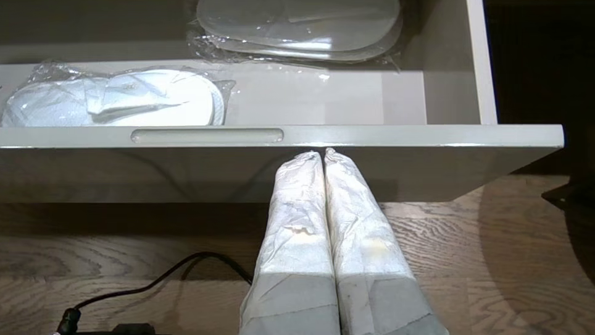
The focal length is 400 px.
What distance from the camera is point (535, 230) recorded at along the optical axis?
878mm

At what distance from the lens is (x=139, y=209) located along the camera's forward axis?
89.4 centimetres

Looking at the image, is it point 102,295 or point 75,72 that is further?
point 102,295

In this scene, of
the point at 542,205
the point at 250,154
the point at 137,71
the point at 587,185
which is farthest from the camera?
the point at 542,205

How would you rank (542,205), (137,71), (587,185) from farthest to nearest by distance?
(542,205)
(587,185)
(137,71)

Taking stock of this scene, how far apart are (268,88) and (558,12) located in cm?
90.0

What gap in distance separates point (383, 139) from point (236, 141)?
0.114 metres

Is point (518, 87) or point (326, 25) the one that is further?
point (518, 87)

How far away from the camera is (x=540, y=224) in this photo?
882 millimetres

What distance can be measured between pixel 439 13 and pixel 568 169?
0.650 m

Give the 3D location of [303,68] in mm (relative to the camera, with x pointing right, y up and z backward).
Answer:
(7, 135, -557)

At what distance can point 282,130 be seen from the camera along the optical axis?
1.034 ft

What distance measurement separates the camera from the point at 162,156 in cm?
33.3

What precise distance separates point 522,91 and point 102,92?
920mm

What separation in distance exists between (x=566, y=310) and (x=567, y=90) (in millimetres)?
511

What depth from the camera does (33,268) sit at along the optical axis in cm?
85.7

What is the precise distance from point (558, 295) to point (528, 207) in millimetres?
193

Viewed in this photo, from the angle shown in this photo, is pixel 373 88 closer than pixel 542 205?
Yes

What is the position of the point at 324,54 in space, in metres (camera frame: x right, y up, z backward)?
(0.035, 0.148, -0.537)

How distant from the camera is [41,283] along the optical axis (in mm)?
848

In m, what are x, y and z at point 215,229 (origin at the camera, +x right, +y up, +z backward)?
(-0.186, -0.140, -0.881)

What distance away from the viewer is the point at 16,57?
1.851 ft

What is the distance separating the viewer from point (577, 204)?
2.935ft
